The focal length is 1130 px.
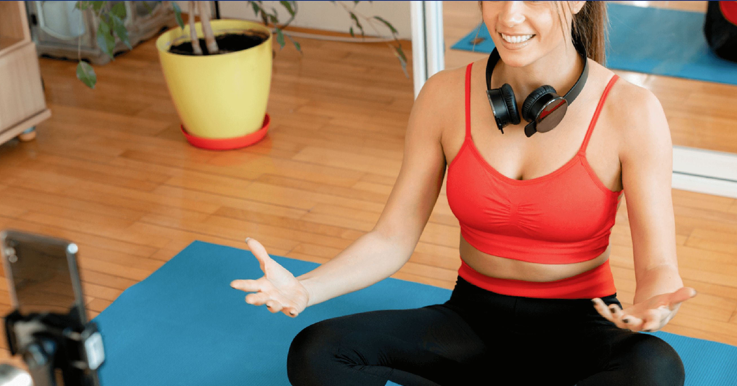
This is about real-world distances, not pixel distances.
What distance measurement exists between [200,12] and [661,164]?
178cm

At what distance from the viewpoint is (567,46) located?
174 centimetres

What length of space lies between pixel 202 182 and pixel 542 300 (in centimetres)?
146

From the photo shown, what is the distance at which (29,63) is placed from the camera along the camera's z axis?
3238mm

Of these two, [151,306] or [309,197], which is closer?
[151,306]

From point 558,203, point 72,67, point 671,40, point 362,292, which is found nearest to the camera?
point 558,203

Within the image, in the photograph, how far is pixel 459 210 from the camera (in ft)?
5.98

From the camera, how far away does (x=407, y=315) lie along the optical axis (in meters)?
1.88

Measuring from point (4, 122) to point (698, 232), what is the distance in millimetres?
1878

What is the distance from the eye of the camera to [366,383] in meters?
1.76

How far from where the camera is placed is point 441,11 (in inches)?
125

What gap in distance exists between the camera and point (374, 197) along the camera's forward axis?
9.61ft

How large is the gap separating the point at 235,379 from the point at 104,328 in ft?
1.22

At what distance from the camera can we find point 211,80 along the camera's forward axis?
3126 millimetres

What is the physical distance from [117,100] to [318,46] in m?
0.76

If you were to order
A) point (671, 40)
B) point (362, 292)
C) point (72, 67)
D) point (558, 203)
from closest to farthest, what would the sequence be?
point (558, 203)
point (362, 292)
point (671, 40)
point (72, 67)

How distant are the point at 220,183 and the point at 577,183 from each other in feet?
4.96

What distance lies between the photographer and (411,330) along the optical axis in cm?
184

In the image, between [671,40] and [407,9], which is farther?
[407,9]

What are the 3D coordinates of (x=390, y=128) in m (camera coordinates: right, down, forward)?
(0.07, -0.19, 3.34)

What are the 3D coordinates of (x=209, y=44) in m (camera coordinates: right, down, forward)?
(-0.44, -0.41, 3.19)

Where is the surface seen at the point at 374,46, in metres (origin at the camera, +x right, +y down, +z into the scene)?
(0.02, -0.51, 3.98)
